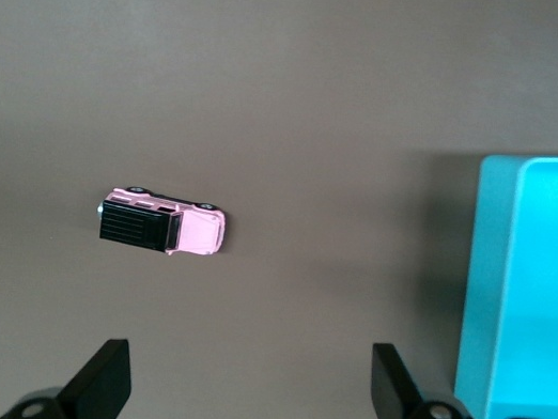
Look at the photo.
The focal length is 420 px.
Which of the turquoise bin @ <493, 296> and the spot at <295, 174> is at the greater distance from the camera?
The spot at <295, 174> is further away.
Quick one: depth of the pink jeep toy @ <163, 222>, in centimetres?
Roughly 40.6 centimetres from the viewpoint.
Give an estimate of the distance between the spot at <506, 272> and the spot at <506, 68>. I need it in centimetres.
Around 20.3 centimetres, point to point.
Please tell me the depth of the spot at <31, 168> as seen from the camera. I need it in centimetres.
I'd estimate 46.5 centimetres.
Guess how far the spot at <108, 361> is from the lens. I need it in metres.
Roughly 0.133 metres from the viewpoint.
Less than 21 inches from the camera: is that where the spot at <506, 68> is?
yes
